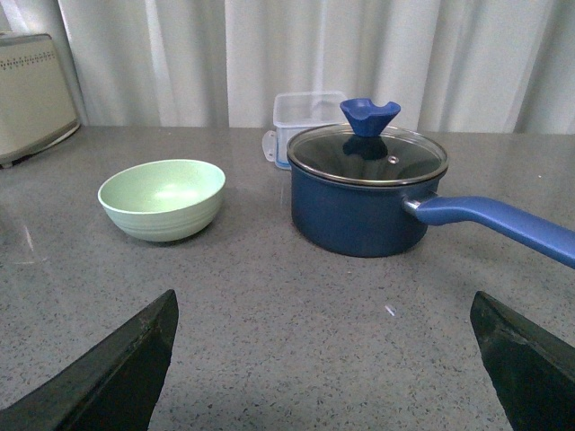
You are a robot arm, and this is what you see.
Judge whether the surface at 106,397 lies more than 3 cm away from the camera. Yes
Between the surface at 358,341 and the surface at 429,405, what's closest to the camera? The surface at 429,405, I think.
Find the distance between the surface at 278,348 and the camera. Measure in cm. Roughly 26.9 cm.
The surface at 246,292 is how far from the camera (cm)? Roughly 32.3 cm from the viewpoint.
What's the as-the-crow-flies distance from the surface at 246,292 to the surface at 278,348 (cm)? Approximately 7.0 cm.
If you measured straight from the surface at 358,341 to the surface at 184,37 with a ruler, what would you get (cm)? That's roughly 63.2 cm.
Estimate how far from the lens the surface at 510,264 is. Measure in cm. Estimated at 35.6 cm.
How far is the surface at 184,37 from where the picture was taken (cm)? Somewhere near 66.2 cm.
